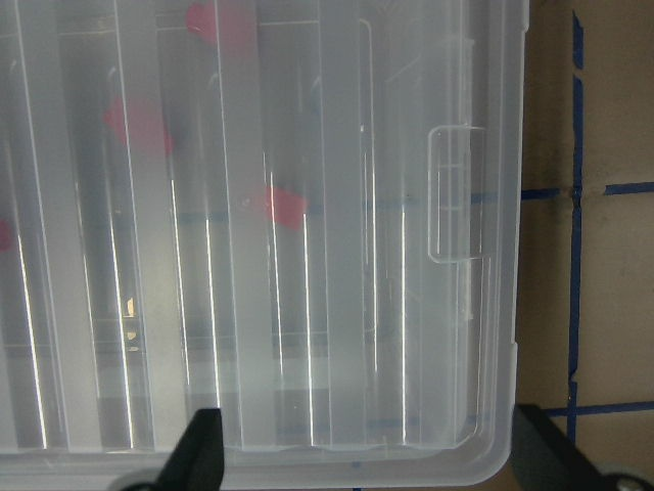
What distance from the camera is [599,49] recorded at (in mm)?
457

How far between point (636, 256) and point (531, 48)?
0.781 ft

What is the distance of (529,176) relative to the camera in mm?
475

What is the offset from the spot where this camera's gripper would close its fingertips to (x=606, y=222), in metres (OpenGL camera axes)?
(0.269, 0.080, -0.323)

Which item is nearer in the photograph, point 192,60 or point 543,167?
point 192,60

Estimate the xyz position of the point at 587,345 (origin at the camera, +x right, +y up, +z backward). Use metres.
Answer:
(0.271, -0.110, -0.503)

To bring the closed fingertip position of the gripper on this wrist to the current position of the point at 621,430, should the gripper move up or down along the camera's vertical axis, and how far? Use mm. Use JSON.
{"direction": "down", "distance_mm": 147}

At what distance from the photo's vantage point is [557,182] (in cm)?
47.6

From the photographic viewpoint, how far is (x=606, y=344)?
503 mm

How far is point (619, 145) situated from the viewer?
471 millimetres

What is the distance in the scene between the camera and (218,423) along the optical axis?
0.140 metres

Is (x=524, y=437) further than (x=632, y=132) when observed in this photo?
No

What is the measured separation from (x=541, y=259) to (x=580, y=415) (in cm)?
18.3

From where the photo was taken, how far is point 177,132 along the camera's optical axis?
0.372 m

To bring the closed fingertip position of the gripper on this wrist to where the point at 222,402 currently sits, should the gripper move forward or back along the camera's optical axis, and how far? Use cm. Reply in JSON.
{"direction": "forward", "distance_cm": 21.2}

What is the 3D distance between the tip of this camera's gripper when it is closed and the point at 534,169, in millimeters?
392

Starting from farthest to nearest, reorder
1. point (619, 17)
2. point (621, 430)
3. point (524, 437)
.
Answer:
point (621, 430)
point (619, 17)
point (524, 437)

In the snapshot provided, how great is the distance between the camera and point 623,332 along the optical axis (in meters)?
0.501

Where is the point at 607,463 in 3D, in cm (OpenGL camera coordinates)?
(30.1, -24.3, -51.4)

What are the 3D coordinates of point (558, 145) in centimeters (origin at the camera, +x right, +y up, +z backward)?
(22.5, 9.6, -47.1)

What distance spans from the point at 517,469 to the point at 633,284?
17.18 inches

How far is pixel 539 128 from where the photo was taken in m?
0.468

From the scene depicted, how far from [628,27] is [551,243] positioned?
0.221 m

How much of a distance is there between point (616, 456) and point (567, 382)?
0.358ft

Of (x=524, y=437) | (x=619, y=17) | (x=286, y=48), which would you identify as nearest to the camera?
(x=524, y=437)

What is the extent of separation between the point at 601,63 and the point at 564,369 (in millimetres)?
315
